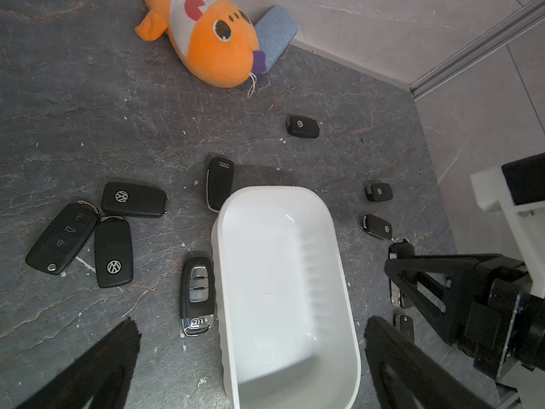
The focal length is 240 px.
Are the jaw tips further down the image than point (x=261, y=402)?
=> No.
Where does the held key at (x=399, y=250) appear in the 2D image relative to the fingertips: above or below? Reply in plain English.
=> In the 2D image, the held key at (x=399, y=250) is above the fingertips.
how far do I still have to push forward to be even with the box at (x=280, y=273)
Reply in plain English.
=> Estimated 194 mm.
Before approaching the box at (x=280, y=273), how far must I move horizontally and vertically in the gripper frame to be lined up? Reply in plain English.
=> In gripper coordinates, pointing the fingers straight at the box at (x=280, y=273) calls for a shift of 40 mm to the right and 149 mm down.
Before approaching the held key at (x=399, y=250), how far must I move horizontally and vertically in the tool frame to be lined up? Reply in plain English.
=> Move 159 mm to the right and 70 mm down.
